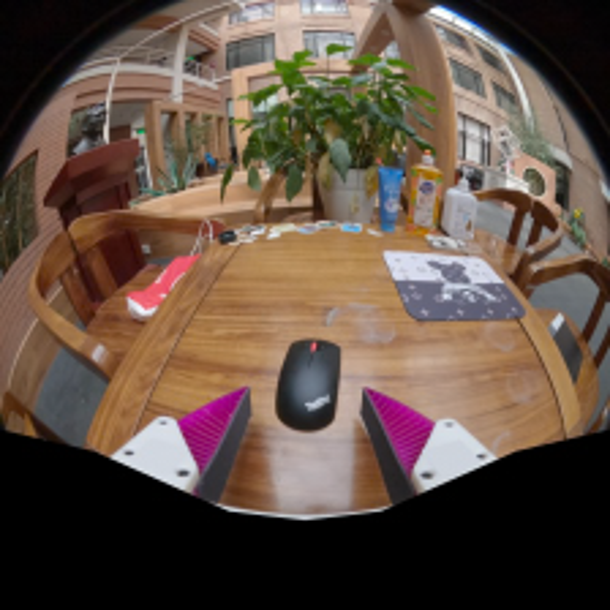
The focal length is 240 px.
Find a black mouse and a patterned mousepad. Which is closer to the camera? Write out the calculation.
Black mouse: pixel (309, 385), depth ≈ 19.9 cm
Patterned mousepad: pixel (431, 287), depth ≈ 35.0 cm
Depths: 19.9 < 35.0
Answer: black mouse
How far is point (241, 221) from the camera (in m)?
1.576
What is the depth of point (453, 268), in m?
0.398
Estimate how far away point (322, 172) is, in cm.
81.1
